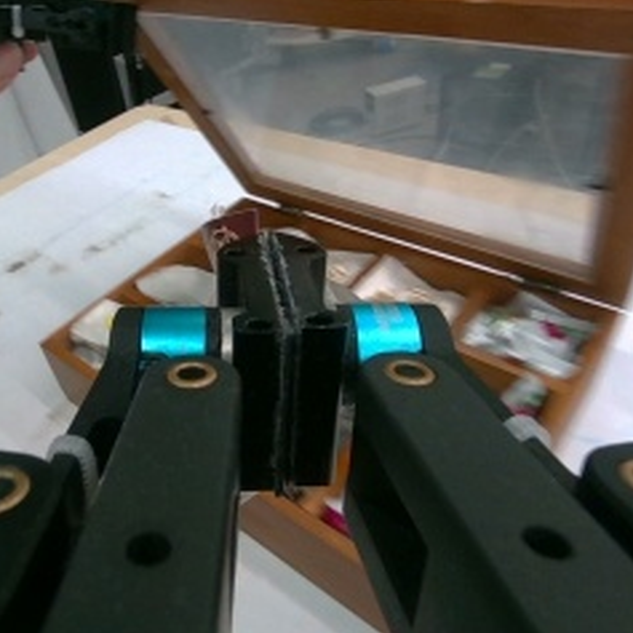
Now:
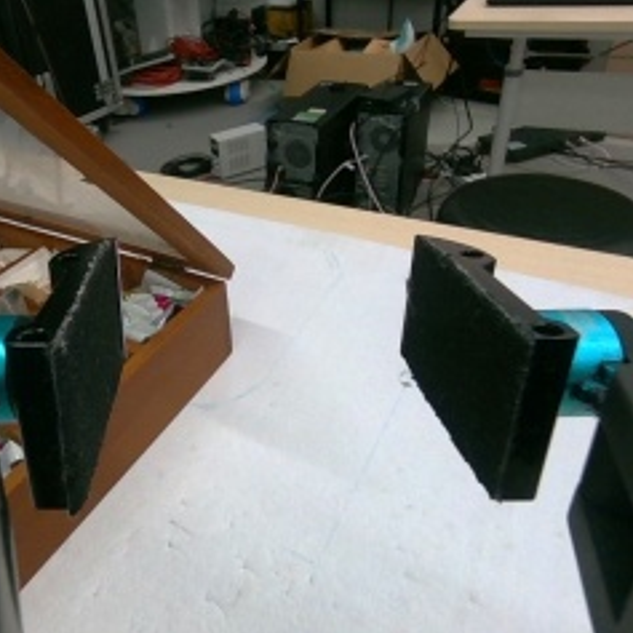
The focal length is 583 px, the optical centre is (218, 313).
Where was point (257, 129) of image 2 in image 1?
[417, 83]
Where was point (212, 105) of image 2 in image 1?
[358, 54]
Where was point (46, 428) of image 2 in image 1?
on the gripper
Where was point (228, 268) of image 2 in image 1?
out of view
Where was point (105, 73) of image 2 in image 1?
hidden
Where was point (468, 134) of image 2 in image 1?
out of view
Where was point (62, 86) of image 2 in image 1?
hidden
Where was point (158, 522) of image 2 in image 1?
hidden
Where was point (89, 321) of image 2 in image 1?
on the gripper
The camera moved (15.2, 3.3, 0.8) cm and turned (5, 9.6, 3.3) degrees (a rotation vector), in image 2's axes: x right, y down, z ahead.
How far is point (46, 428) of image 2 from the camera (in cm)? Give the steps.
In image 1: it moves with the camera, so can't triangulate
Depth: about 7.8 cm
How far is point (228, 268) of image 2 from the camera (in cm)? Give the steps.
In image 1: out of view, so can't triangulate
Depth: about 31.3 cm
